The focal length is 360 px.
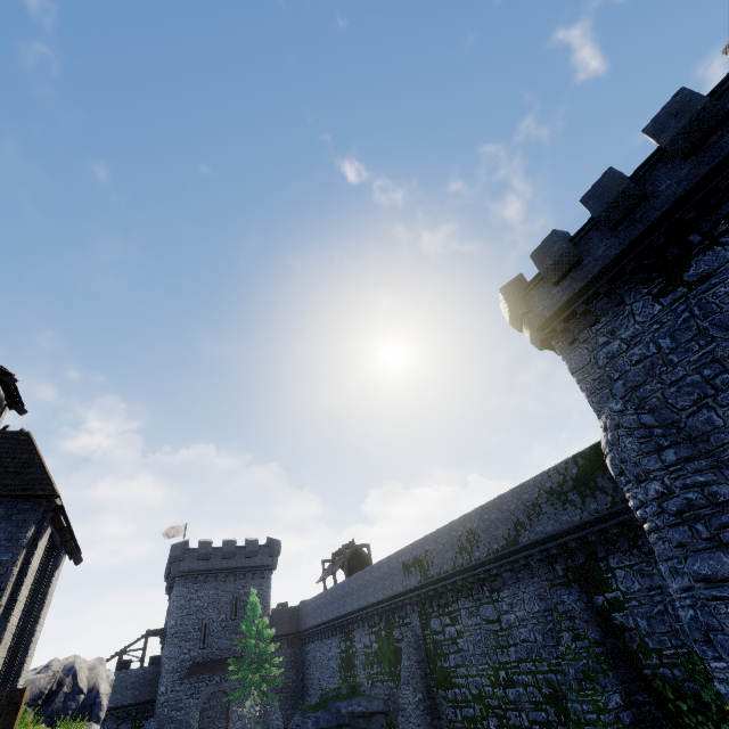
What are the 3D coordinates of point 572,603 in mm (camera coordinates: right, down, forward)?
(8457, 9708, 14828)

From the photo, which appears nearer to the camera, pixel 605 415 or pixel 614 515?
pixel 605 415

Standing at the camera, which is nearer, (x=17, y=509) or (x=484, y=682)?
(x=17, y=509)

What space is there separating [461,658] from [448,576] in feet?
13.3

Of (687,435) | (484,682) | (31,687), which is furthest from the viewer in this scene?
(484,682)

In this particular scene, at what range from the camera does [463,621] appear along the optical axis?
2067 cm

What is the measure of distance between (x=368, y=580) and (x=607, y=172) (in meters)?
30.7

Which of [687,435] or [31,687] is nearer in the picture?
[687,435]

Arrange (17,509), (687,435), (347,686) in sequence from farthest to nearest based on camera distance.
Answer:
(347,686) > (17,509) > (687,435)

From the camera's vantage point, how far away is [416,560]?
2452 cm

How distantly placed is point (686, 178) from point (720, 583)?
11158 mm

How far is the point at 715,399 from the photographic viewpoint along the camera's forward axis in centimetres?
993

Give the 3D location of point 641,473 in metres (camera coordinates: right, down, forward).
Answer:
(8.10, 3.18, 10.64)

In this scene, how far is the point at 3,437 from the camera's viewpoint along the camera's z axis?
13.5 metres

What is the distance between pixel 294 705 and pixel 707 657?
43.9m

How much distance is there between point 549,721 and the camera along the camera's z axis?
15.5 meters

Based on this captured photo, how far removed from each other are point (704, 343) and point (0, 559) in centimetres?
2127

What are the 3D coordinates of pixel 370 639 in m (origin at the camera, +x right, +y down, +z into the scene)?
(0.50, 21.76, 28.83)

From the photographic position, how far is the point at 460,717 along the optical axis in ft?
64.7

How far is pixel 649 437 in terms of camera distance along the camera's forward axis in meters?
10.9

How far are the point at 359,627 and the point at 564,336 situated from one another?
29.6 m

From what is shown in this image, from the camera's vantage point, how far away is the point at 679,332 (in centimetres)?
1094

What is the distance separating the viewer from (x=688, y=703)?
11586 millimetres
